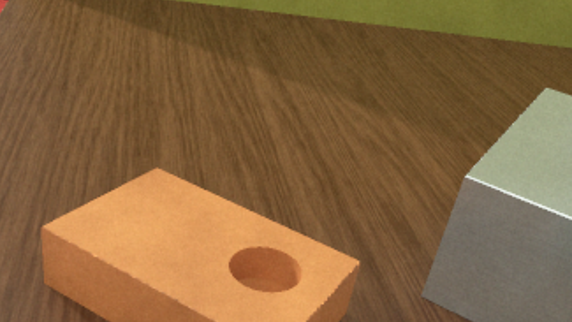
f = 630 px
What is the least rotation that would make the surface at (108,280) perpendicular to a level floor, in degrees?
0

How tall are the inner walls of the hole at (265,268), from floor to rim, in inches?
0.8

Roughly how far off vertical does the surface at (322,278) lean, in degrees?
90

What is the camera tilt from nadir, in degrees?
63

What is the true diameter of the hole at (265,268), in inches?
1.5

